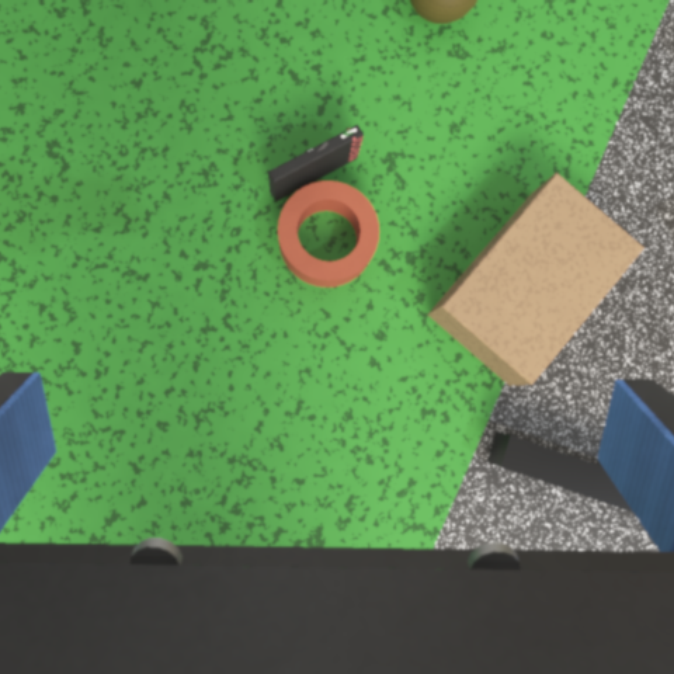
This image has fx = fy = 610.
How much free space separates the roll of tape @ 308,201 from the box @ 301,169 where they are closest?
roughly 0.5 cm
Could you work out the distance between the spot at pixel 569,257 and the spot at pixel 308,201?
roughly 13.1 cm
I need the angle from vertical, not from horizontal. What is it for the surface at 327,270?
roughly 90°
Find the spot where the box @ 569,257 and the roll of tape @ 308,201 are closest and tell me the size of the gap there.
roughly 4.1 cm
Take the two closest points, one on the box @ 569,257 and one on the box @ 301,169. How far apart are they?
roughly 8.3 cm
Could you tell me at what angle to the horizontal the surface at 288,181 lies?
roughly 89°
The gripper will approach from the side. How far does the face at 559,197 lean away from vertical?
roughly 90°
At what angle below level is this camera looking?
roughly 83°
